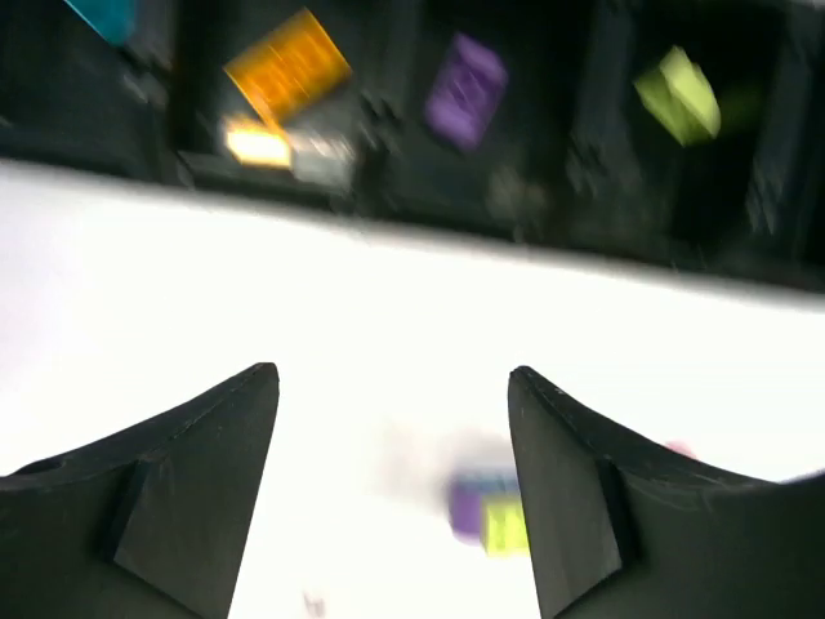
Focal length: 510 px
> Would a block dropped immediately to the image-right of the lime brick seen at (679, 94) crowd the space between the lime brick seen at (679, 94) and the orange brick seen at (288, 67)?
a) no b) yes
a
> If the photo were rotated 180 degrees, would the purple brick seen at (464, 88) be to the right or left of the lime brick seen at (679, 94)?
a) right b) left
a
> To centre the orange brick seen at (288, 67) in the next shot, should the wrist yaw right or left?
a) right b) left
b
